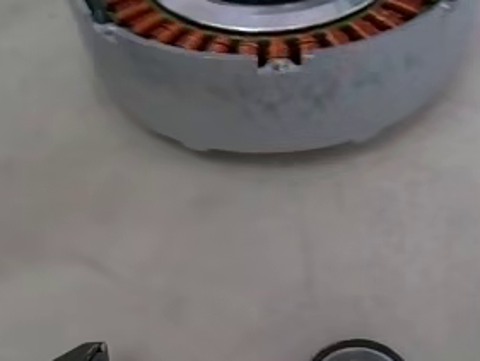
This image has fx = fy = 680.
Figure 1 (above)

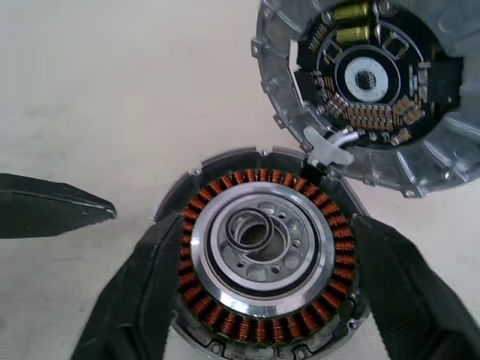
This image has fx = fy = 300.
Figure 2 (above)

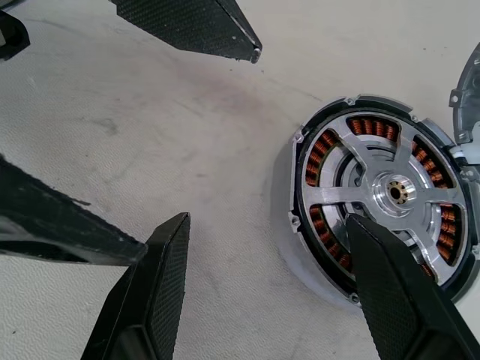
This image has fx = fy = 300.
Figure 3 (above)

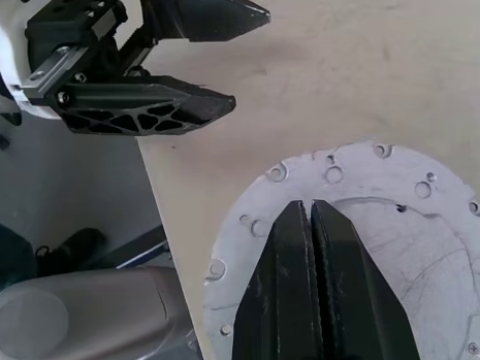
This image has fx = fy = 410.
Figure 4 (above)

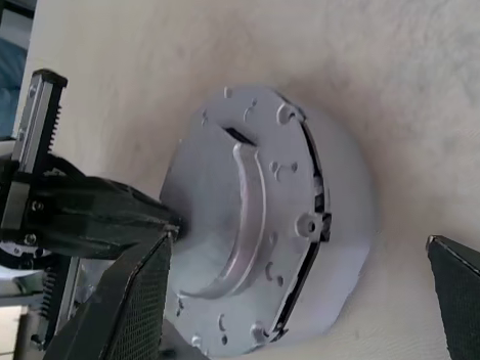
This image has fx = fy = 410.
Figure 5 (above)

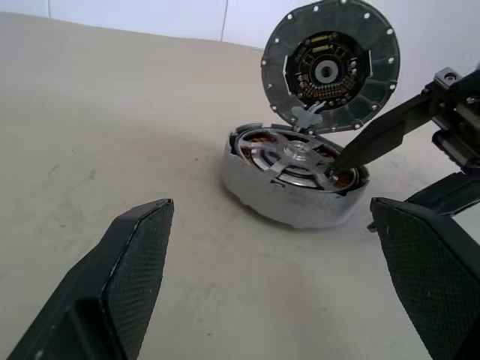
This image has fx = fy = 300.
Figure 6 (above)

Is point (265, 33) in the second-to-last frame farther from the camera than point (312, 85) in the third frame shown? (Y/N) Y.
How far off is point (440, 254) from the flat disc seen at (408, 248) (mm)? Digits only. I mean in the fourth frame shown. 8
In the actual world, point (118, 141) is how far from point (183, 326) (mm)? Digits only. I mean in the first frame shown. 48
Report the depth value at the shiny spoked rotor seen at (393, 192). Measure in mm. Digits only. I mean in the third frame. 111
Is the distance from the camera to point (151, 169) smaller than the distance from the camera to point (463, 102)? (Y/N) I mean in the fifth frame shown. N.
